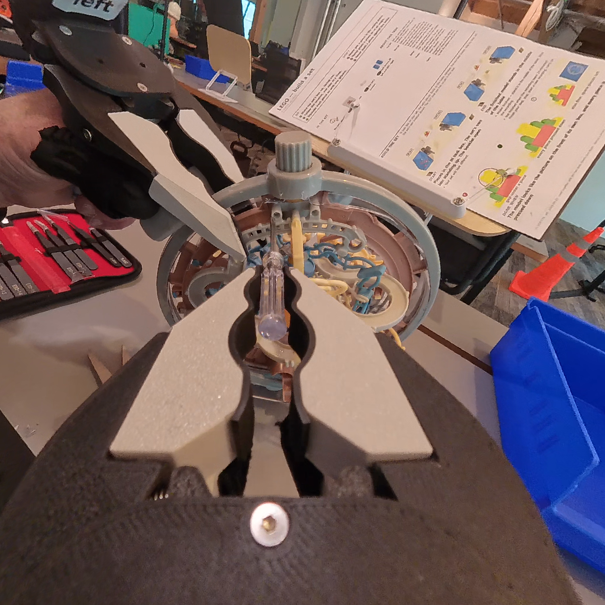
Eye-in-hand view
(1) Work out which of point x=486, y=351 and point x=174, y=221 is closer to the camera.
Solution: point x=174, y=221
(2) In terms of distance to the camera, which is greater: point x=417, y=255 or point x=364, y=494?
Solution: point x=417, y=255
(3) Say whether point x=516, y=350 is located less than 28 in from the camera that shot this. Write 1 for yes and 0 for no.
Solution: 1
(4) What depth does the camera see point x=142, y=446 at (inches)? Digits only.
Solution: 2.4
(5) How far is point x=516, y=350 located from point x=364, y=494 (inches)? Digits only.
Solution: 18.3
